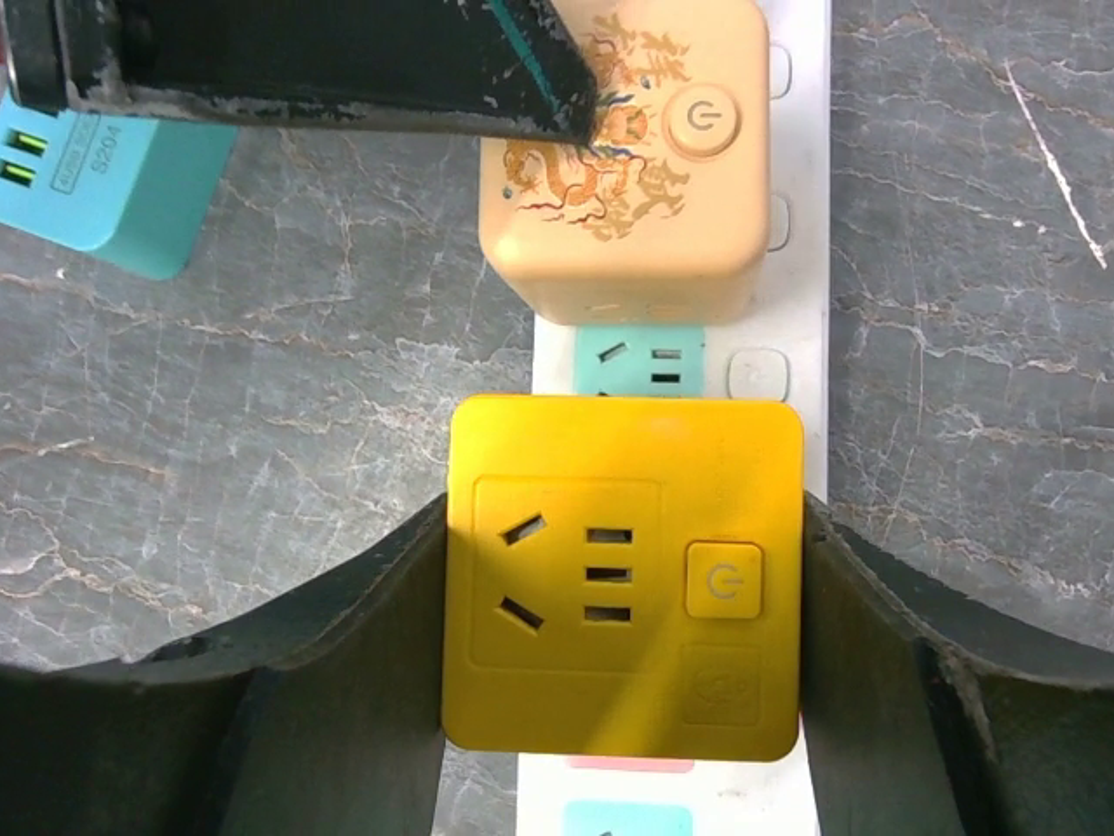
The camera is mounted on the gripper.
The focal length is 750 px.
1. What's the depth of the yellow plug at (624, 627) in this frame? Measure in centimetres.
roughly 12.0 cm
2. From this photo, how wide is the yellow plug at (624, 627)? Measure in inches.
roughly 2.2 in
